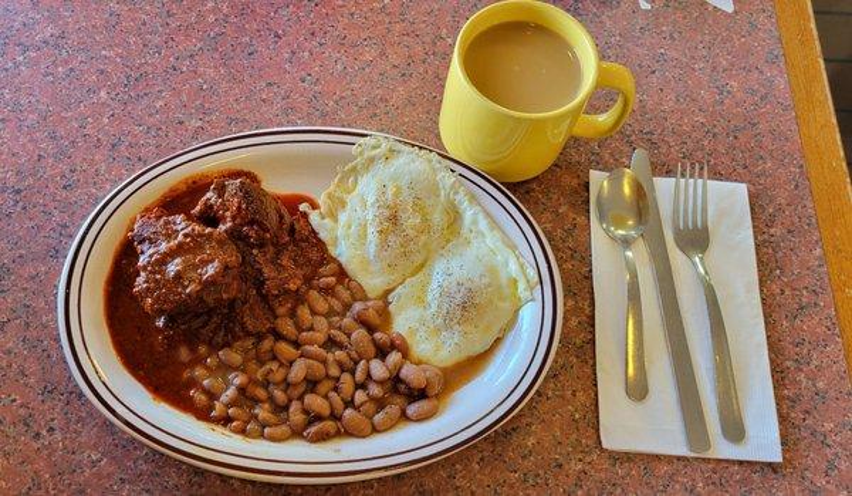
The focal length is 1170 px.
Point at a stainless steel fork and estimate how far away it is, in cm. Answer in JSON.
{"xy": [695, 250], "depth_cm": 76.7}
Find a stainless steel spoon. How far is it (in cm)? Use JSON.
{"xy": [626, 229], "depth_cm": 77.0}
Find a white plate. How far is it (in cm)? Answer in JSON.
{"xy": [296, 456], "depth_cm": 66.5}
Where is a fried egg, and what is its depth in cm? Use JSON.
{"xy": [423, 250], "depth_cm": 75.2}
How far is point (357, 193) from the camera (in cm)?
76.4
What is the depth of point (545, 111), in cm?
74.5
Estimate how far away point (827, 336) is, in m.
0.756
